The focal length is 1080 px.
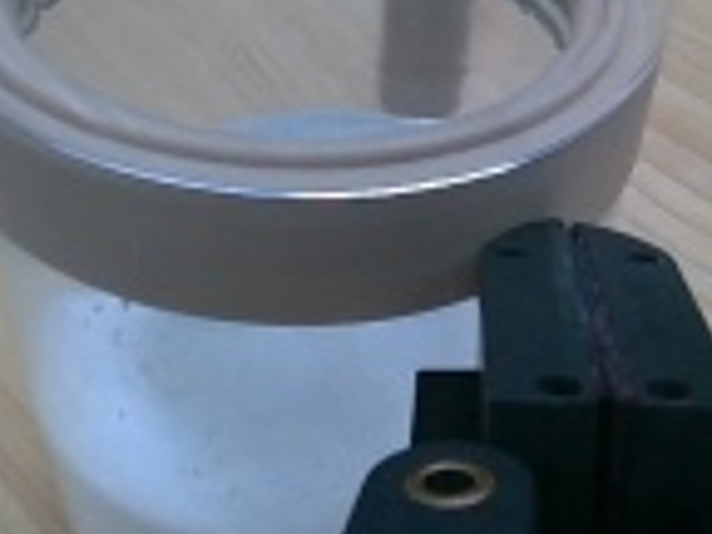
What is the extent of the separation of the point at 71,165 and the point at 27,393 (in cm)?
10.0

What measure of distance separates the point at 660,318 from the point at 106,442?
0.249 ft

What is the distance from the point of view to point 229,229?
0.10 m

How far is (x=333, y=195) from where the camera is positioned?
0.10m

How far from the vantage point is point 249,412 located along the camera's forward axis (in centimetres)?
12.6

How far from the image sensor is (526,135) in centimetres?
10.8

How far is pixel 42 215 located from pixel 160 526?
0.174 feet

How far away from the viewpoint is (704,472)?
7.7cm

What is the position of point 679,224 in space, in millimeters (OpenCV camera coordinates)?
(69, -9, 221)

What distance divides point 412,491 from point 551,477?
12 millimetres

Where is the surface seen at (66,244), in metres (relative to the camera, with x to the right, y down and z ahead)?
(-0.027, -0.002, 0.104)

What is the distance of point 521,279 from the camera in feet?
0.32

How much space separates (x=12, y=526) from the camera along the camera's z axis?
0.17m

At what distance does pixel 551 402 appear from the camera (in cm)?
7.9

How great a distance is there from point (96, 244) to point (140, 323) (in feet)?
0.05

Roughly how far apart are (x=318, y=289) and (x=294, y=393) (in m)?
0.03

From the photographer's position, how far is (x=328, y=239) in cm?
9.9

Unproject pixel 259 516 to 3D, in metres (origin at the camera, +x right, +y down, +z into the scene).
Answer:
(-0.012, 0.031, 0.135)
